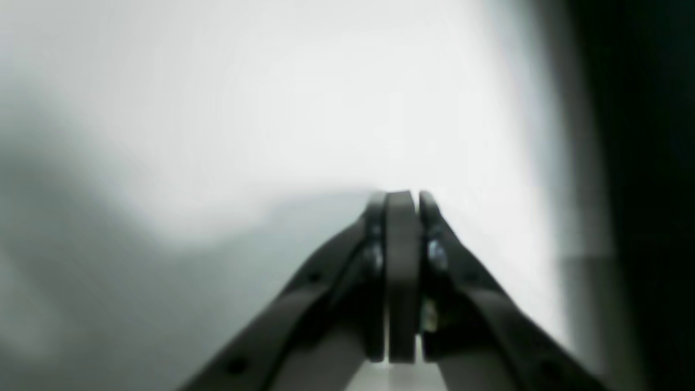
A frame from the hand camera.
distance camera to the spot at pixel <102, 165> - 6.1 in
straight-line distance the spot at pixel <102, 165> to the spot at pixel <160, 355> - 2.9 in
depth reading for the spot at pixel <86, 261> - 6.2 in
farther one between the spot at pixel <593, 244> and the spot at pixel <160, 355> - the spot at pixel <160, 355>
